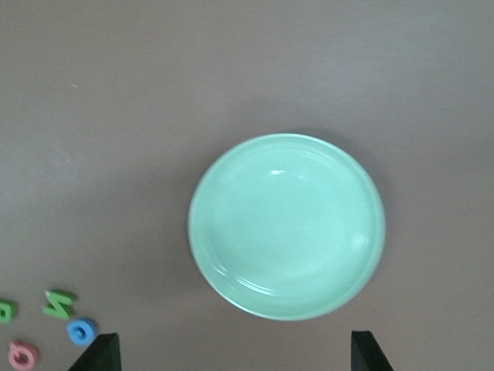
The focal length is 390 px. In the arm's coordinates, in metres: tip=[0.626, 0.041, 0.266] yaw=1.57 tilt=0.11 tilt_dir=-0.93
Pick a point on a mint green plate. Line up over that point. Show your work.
Mint green plate: pixel (286, 219)
Going straight down, the gripper lands at: (269, 208)
Offset right in the image ≈ 0.019 m
Offset up in the image ≈ -0.013 m
Image right, in the arm's axes = (cos(yaw), sin(yaw)) = (cos(1.57), sin(1.57)) = (0.001, 1.000)
Image up, in the arm's axes = (-sin(yaw), cos(yaw)) = (-1.000, 0.001)
Move = offset right * image right + offset up * image up = 0.019 * (0.001, 1.000) + (-0.013) * (-1.000, 0.001) = (0.013, 0.019) m
Goal = tip + move = (0.626, 0.041) + (0.013, 0.019) = (0.639, 0.060) m
Length of the move = sqrt(0.013^2 + 0.019^2) = 0.023 m
Lined up already (within 0.02 m)? 0.023 >= 0.02, so no
